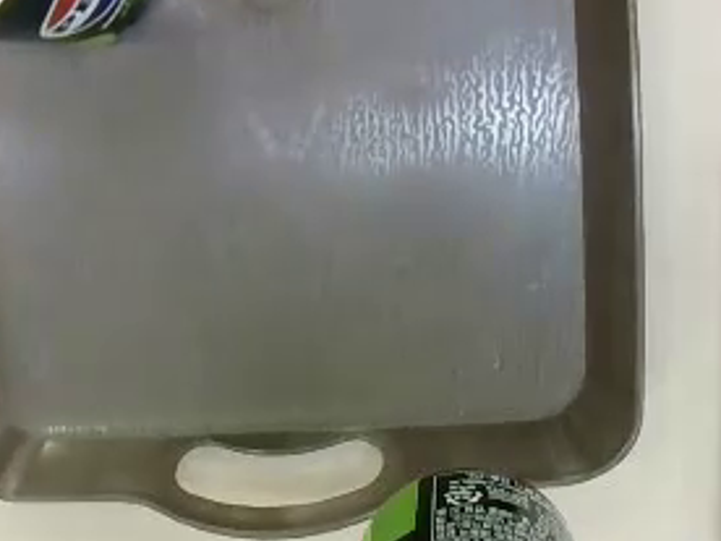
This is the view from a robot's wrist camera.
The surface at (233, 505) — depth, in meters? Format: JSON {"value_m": 0.363}
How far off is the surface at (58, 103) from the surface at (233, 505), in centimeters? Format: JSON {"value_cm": 17.4}
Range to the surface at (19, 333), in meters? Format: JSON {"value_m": 0.382}
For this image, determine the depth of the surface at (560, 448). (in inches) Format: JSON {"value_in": 14.2}
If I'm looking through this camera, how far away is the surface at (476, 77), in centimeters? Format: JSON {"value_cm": 34.8}
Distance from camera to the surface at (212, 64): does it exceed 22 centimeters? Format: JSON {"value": true}
